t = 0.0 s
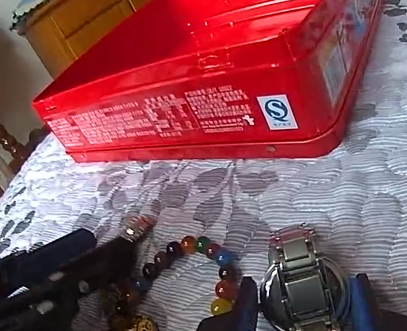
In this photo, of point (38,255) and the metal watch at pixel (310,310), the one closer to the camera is the metal watch at pixel (310,310).
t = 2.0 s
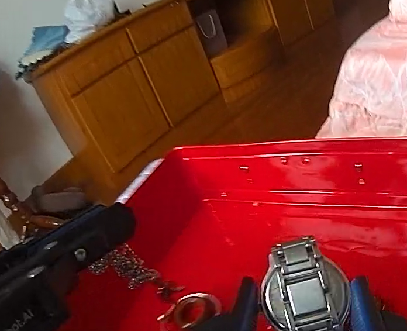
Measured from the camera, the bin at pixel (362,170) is 24.5 centimetres away.
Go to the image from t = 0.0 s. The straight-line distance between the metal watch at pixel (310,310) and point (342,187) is 6.5 centimetres.
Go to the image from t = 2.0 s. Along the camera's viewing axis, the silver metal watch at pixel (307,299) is 10.2 centimetres out.
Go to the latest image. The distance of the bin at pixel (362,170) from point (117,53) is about 150.9 centimetres.
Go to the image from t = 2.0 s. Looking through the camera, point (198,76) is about 186.9 centimetres away.
